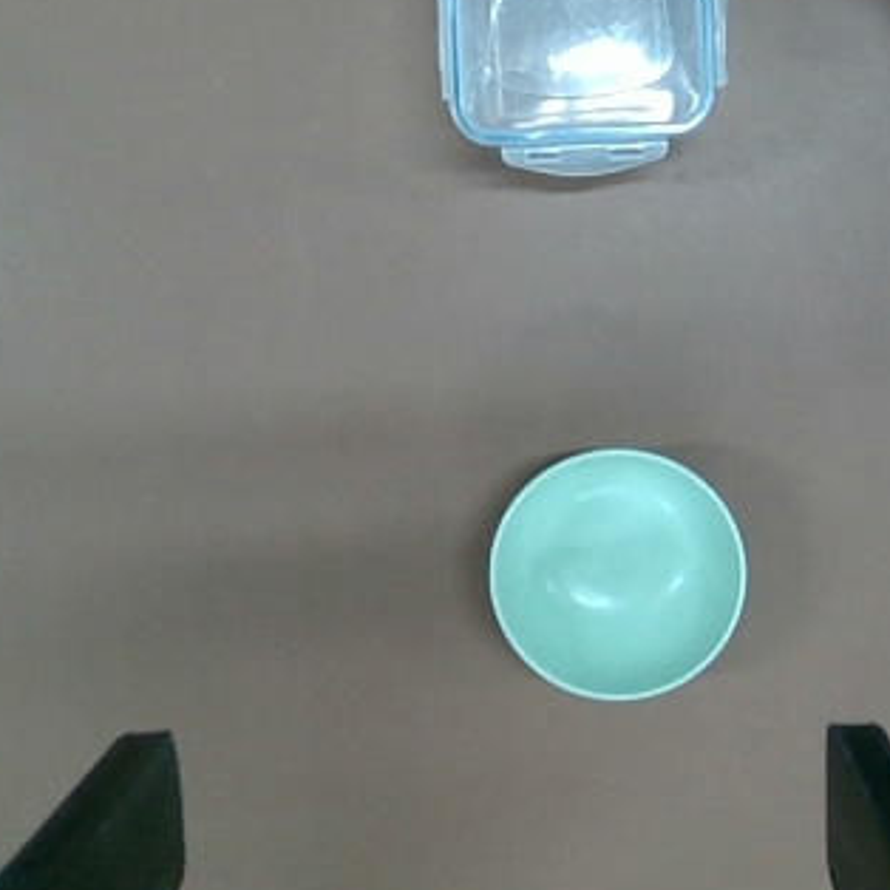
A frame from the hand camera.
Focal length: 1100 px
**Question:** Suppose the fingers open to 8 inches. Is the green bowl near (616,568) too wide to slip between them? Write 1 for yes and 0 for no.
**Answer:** 0

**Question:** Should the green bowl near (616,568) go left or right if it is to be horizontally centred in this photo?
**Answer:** Left

